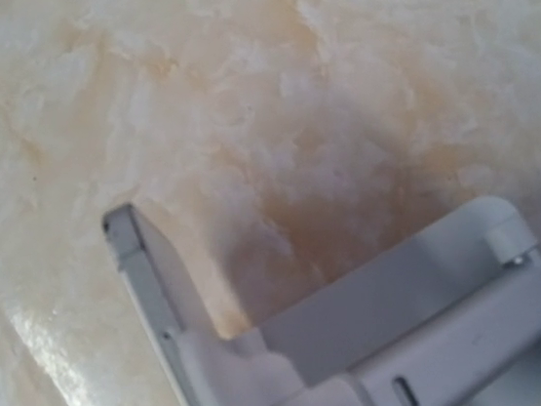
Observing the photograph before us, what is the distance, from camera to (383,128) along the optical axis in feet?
0.61

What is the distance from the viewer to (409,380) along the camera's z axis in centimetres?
10.0

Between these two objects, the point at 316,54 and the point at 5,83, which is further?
the point at 5,83

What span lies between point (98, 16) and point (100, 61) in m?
0.03

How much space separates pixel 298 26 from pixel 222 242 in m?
0.09

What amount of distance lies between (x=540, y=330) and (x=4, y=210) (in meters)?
0.22

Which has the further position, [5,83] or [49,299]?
[5,83]

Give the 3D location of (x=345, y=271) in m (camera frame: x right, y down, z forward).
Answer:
(0.027, 0.025, 0.179)

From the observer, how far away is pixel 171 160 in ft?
0.67

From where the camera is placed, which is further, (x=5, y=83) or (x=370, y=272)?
(x=5, y=83)

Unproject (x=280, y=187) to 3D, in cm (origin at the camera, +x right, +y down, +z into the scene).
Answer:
(0.4, -0.6, 19.0)

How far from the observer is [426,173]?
7.02 inches

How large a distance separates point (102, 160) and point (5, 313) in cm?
8.4

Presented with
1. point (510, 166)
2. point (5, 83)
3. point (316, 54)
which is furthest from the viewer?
point (5, 83)

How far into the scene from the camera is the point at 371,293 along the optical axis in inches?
6.66

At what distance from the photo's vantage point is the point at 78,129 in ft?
0.71

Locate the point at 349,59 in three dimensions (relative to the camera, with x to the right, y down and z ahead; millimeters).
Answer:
(31, -57, 193)

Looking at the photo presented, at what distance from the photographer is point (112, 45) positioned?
22.0 cm

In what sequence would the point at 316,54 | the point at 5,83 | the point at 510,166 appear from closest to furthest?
the point at 510,166 → the point at 316,54 → the point at 5,83

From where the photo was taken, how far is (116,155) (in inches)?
8.22

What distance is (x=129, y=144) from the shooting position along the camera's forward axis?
0.21 metres

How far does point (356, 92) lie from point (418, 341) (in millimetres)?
112

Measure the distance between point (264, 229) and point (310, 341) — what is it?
45 mm
